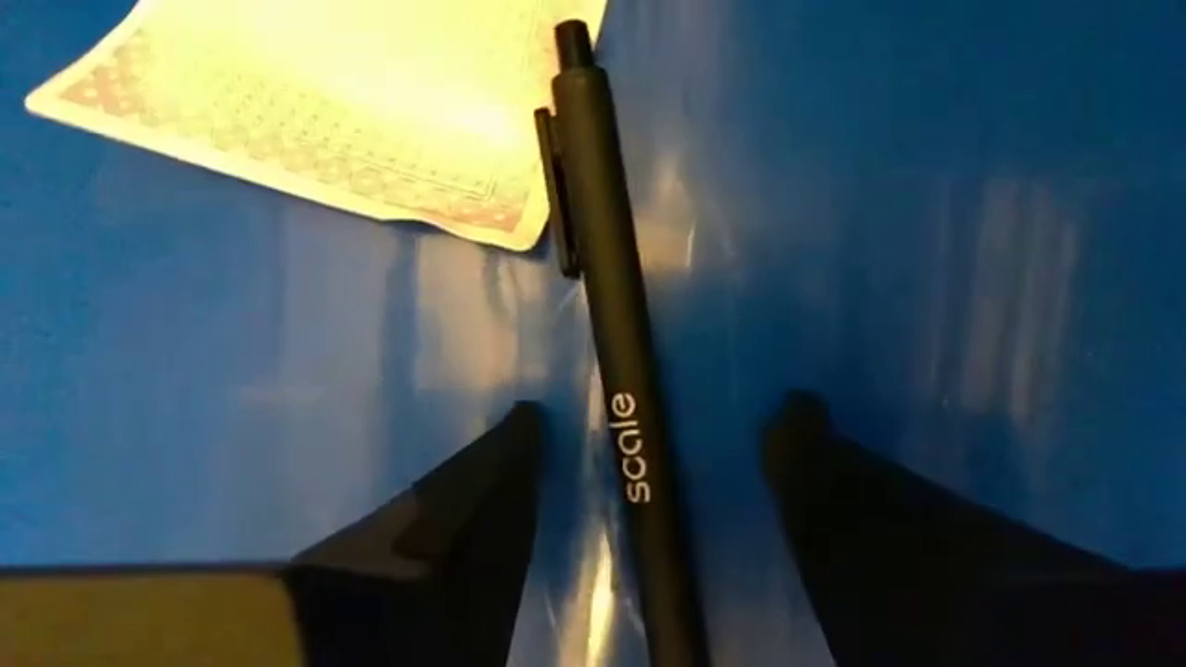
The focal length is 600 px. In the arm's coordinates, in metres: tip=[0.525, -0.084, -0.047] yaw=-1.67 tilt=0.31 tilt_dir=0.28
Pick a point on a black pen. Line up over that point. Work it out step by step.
Black pen: pixel (619, 351)
Going straight down, the gripper lands at: (661, 436)
Gap right in the image ≈ -0.007 m
Gap up in the image ≈ 0.016 m
Image right, in the arm's axes = (cos(yaw), sin(yaw)) = (cos(-1.67), sin(-1.67)) = (-0.099, -0.995)
Image up, in the arm's axes = (-sin(yaw), cos(yaw)) = (0.995, -0.099)
Move = gap right × image right + gap up × image up = -0.007 × (-0.099, -0.995) + 0.016 × (0.995, -0.099) = (0.017, 0.005) m
New position = tip + move = (0.525, -0.084) + (0.017, 0.005) = (0.542, -0.079) m
Length of the move = √(0.017² + 0.005²) = 0.018 m
Lined up before moving (within 0.02 m)? 0.018 < 0.02, so yes
